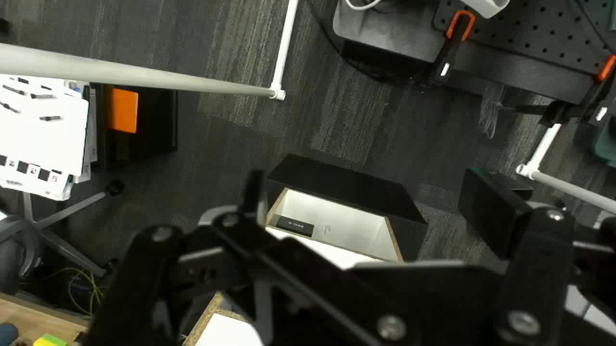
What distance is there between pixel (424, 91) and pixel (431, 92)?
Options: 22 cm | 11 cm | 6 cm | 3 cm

3 cm

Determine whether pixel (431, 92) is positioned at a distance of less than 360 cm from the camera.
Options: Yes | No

Yes

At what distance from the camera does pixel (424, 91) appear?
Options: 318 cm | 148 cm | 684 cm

148 cm

